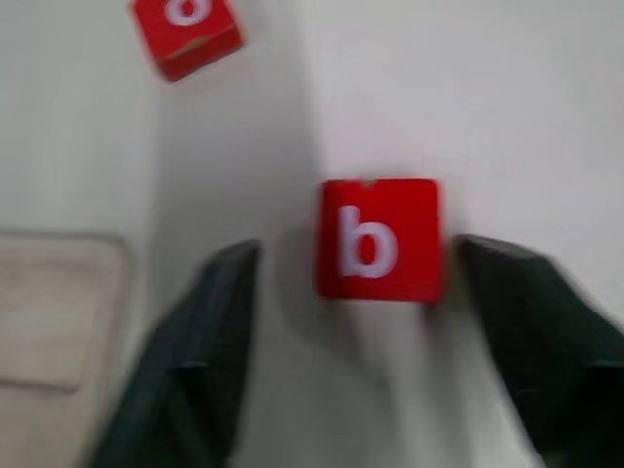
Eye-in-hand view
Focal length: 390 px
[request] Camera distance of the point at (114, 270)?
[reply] 11.2 centimetres
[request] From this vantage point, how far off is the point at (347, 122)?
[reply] 11.7 centimetres
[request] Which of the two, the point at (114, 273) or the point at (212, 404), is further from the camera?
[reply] The point at (114, 273)
